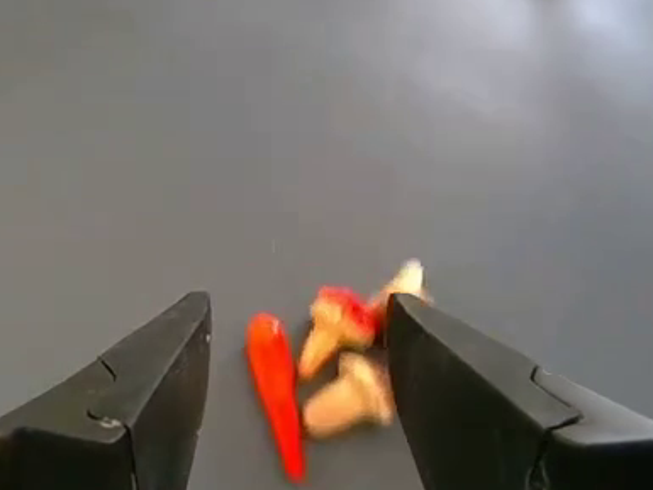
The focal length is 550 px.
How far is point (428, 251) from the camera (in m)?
0.244
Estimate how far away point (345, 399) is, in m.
0.188
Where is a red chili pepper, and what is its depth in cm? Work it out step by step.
Location: (268, 343)
Edges: (259, 315), (301, 481)
Span in the image = √((301 − 259)² + (481 − 315)²) = 171 px
Real span ≈ 5.7 cm
Distance from the camera = focal length × real span ÷ span in the image = 550 × 5.7 ÷ 171 = 18.3 cm
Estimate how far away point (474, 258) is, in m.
0.248
